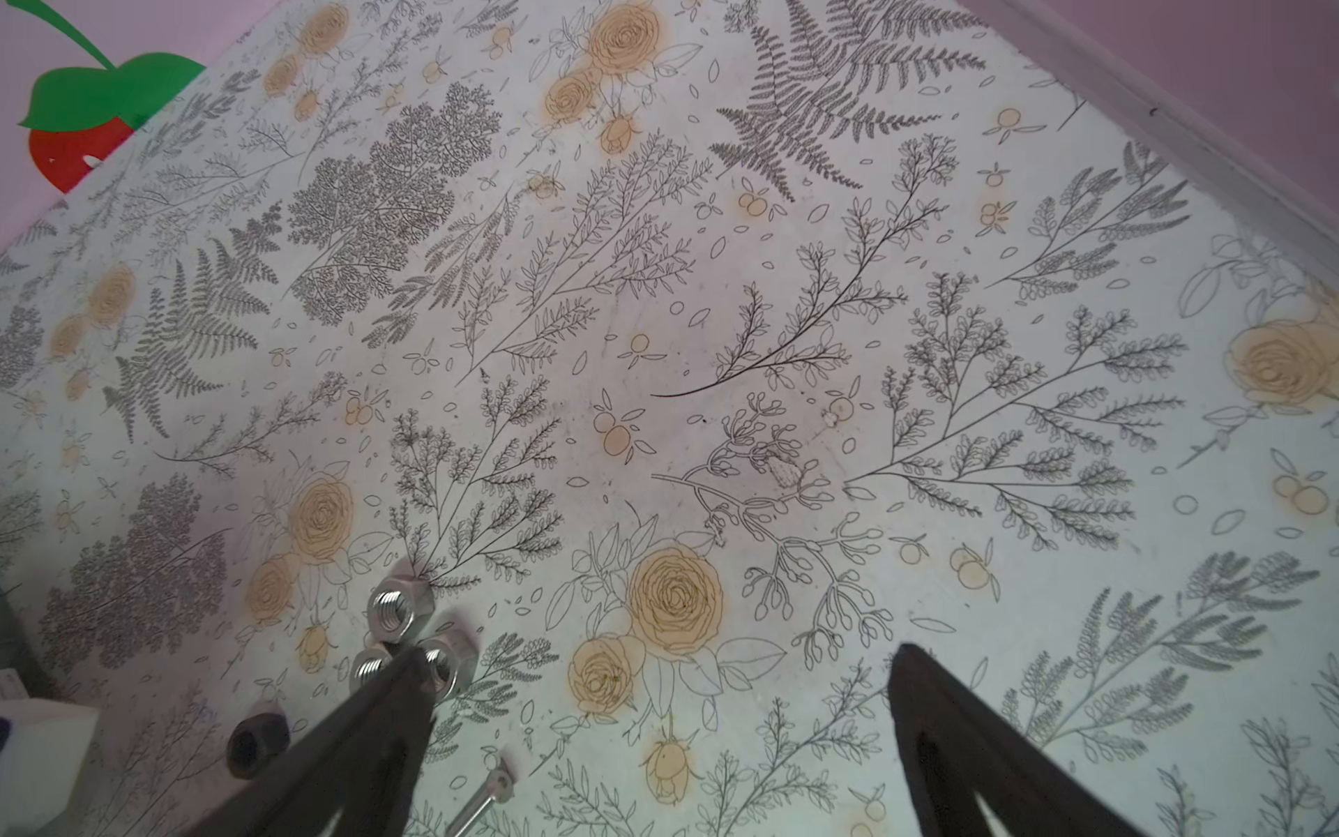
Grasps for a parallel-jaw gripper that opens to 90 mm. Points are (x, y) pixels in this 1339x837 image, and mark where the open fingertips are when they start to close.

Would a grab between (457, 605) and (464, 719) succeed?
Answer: Yes

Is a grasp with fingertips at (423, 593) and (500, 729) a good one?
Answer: No

